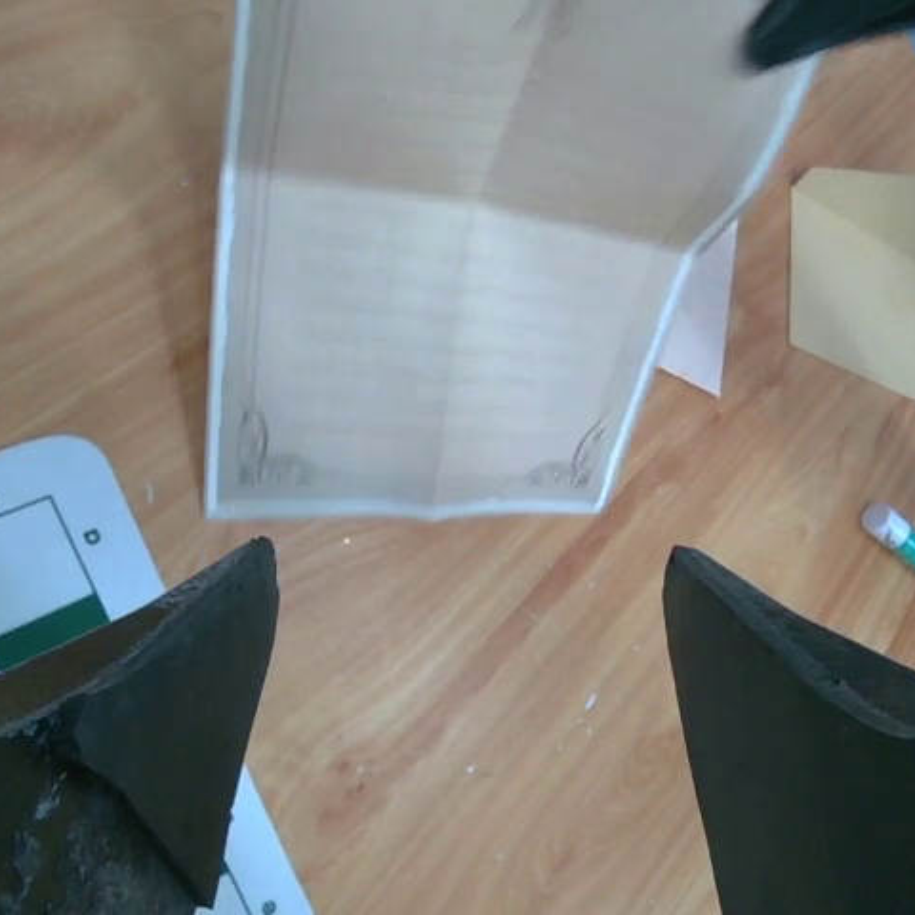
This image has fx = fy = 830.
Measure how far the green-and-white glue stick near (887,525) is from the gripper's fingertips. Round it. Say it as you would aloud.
Forty-four centimetres.
